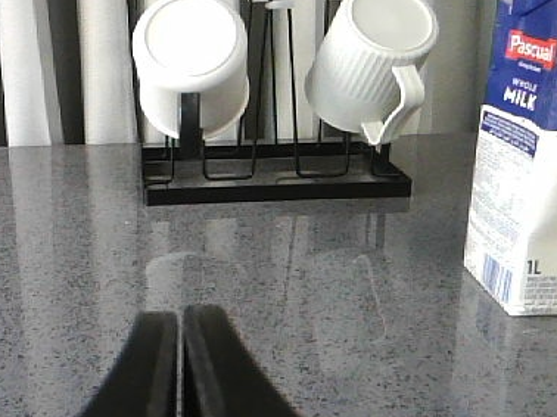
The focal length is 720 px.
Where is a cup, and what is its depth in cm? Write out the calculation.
Position in the image: (364, 87)
Endpoints: (325, 35), (422, 84)
Size in pixels = sqrt((422 - 325)^2 + (84 - 35)^2) = 109 px
True size ≈ 8.4 cm
Distance from the camera = focal length * true size / size in pixels = 720 * 8.4 / 109 = 55.5 cm
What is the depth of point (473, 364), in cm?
36.4
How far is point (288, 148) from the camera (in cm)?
70.3
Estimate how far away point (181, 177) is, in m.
0.631
